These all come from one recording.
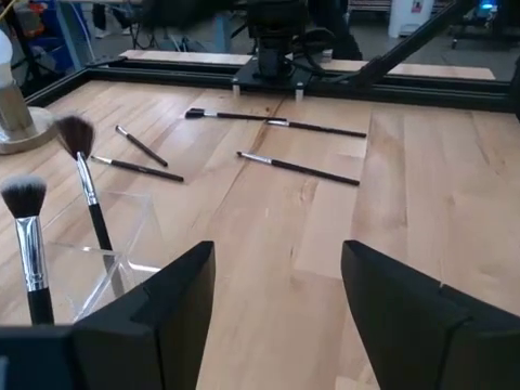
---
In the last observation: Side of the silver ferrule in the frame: left.
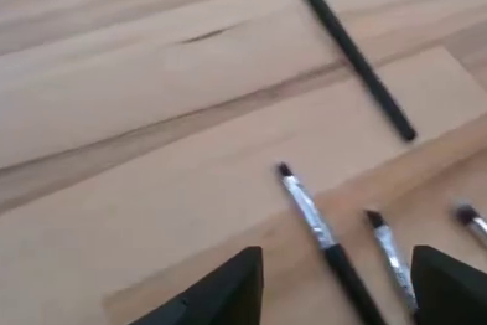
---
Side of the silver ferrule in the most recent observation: right.
